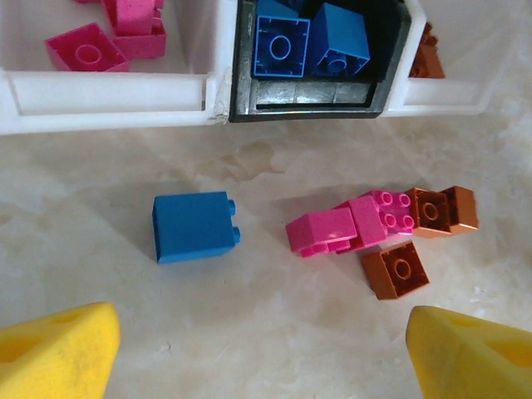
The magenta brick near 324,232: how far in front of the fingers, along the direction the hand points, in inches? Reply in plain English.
Looks like 3.8 inches.
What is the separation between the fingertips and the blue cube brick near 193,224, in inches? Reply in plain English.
Close to 3.4 inches.
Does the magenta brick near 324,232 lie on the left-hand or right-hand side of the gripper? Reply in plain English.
right
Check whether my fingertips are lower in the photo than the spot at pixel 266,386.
No.
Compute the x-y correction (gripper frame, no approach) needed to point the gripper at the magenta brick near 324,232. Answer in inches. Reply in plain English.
Move 1.4 inches to the right and 1.2 inches down.
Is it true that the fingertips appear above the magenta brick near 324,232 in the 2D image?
No.
